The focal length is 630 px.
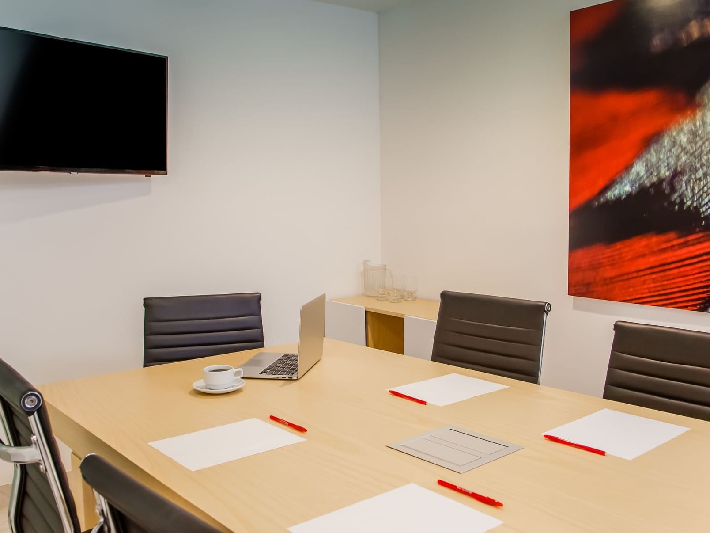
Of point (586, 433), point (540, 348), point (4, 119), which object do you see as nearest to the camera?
point (586, 433)

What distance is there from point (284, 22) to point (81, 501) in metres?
3.20

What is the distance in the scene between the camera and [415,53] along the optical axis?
442 cm

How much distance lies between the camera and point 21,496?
161 cm

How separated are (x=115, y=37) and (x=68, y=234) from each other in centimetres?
113

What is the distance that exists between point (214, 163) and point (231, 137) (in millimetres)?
205

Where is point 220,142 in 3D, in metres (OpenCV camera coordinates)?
(-0.84, -0.78, 3.97)

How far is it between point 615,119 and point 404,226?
5.74ft

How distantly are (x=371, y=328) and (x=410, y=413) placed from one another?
2354 millimetres

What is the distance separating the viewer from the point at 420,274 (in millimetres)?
4531

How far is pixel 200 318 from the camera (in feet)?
9.65

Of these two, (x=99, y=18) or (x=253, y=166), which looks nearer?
(x=99, y=18)

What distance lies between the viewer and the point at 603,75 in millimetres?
3281

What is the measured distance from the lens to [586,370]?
349 cm

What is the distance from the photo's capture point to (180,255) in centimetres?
383

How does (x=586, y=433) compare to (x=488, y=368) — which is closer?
(x=586, y=433)

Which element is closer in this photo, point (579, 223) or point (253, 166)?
point (579, 223)

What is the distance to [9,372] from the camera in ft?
4.44

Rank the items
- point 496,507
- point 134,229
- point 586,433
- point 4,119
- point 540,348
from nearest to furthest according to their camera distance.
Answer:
point 496,507 < point 586,433 < point 540,348 < point 4,119 < point 134,229

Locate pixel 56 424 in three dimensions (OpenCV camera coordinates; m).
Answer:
(-0.98, 0.52, 2.08)

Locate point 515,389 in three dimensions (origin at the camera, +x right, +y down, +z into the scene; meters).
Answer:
(0.55, 0.43, 2.20)

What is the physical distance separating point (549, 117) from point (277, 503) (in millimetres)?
2913

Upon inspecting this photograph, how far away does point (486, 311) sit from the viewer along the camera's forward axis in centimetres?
269
